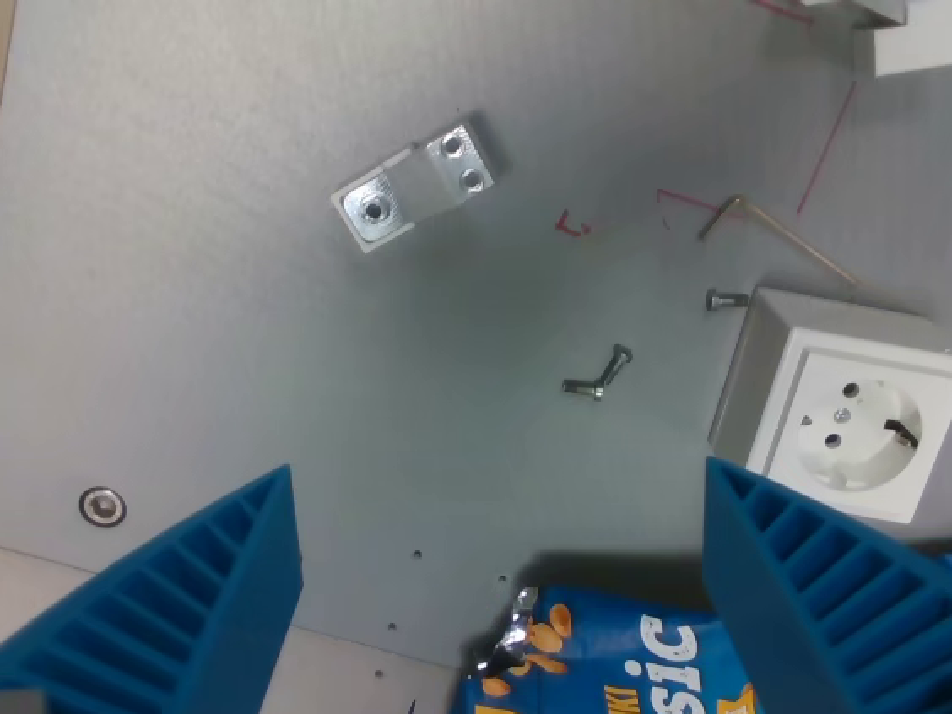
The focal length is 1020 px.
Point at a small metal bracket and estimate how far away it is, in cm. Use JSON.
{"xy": [419, 184], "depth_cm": 33.7}
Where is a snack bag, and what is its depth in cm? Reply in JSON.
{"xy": [622, 711], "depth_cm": 40.2}
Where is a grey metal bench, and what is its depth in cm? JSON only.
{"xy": [198, 252], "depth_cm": 36.1}
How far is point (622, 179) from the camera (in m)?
0.352
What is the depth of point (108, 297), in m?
0.368
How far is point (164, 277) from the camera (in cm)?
36.5
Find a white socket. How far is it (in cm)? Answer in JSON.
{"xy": [849, 414], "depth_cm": 35.1}
